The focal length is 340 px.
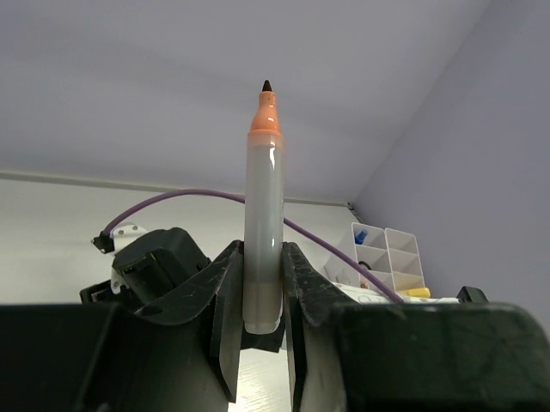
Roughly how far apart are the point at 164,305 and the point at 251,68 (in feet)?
2.279

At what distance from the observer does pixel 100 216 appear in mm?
626

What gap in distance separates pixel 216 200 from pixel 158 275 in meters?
0.534

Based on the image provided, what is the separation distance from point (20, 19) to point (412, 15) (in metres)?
0.761

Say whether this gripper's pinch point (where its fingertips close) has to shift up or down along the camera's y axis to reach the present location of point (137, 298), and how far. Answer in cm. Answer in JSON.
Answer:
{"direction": "down", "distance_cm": 6.3}

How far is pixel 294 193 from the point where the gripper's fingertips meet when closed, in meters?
0.866

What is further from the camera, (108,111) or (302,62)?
(302,62)

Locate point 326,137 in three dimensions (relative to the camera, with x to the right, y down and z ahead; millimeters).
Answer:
(134, -199, 913)

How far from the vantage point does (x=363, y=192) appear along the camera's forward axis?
1.138 meters

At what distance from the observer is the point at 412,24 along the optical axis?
0.780m

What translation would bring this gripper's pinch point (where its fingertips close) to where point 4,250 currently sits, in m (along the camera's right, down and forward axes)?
(-0.400, 0.042, 0.345)

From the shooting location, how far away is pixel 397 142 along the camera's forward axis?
3.409ft

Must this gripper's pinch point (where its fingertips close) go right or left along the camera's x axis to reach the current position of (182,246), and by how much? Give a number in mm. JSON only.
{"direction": "left", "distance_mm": 82}

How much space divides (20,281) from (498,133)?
997 millimetres

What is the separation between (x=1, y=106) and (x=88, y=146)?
145 millimetres

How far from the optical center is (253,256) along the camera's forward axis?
121 millimetres

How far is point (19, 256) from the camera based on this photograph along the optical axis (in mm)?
497

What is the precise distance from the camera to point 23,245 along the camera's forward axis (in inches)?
20.21

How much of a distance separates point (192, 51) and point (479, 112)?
2.309ft

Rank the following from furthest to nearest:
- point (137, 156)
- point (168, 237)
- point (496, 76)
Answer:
point (496, 76), point (137, 156), point (168, 237)

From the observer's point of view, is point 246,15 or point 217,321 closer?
point 217,321

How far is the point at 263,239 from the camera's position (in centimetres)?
13.0

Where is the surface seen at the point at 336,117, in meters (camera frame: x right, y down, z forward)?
(0.154, -0.245, 0.878)

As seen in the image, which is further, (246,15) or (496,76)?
(496,76)

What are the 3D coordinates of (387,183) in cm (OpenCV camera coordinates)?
(34.7, -8.8, 106.3)

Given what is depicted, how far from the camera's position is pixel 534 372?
0.105 feet

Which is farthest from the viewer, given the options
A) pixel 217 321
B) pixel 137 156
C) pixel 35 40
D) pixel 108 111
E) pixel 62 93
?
pixel 137 156
